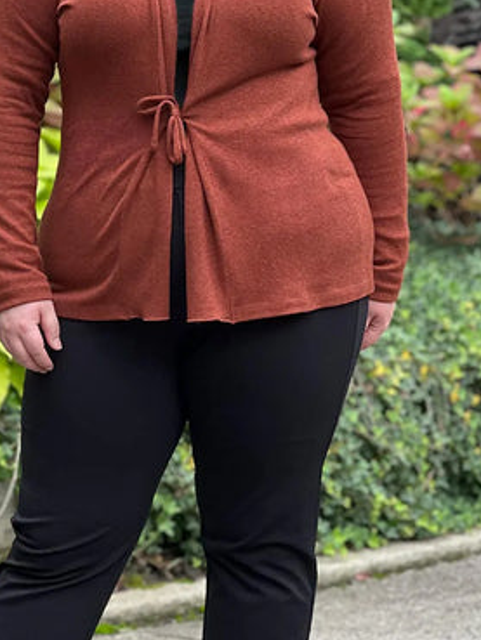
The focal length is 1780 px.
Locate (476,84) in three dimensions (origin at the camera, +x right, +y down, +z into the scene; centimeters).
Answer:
(103, -103, 778)

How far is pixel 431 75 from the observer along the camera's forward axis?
7741mm

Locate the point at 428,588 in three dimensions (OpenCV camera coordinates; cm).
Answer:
(55, 79, 527)

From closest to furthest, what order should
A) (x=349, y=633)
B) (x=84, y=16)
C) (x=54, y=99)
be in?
(x=84, y=16) → (x=349, y=633) → (x=54, y=99)

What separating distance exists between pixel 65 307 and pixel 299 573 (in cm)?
57

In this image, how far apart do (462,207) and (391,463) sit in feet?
8.11

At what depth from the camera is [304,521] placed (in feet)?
9.34

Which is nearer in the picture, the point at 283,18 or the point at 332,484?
the point at 283,18

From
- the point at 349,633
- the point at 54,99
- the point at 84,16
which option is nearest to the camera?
the point at 84,16

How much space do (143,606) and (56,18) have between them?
2441 mm

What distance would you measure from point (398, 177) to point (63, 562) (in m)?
0.84

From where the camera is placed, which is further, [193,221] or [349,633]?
[349,633]

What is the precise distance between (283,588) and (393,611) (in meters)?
2.20

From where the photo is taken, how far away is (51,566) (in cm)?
273

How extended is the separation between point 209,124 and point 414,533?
3286 millimetres

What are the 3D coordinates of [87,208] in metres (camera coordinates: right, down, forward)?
(-0.24, -0.17, 2.74)

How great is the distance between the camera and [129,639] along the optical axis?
4.67 metres

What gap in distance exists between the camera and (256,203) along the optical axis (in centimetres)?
271

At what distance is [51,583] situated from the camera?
2.74 meters

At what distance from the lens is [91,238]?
107 inches

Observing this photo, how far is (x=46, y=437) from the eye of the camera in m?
2.74

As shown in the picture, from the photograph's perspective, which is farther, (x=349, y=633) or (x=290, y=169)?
(x=349, y=633)

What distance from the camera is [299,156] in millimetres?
2748
